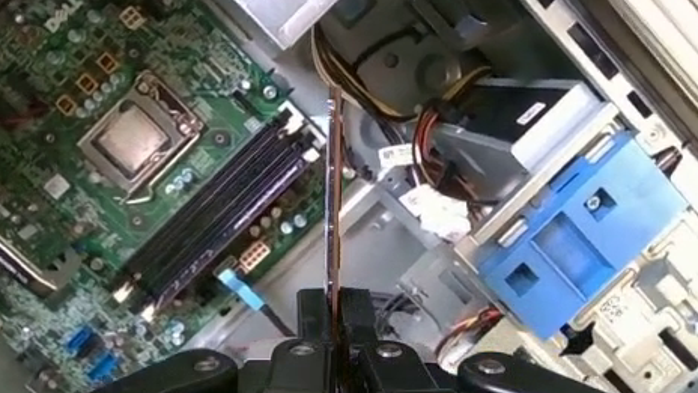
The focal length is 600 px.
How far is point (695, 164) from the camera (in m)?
0.240
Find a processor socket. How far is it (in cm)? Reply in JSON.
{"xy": [131, 140], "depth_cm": 37.0}
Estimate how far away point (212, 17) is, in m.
0.372
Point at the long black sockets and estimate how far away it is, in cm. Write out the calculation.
Location: (218, 216)
Edge pixels: (200, 190), (241, 231)
Apparent size = sqrt((241 - 200)^2 + (231 - 190)^2) = 58 px
True size ≈ 3.8 cm
Distance from the camera = focal length * true size / apparent size = 600 * 3.8 / 58 = 39.3 cm
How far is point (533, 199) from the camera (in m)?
0.243
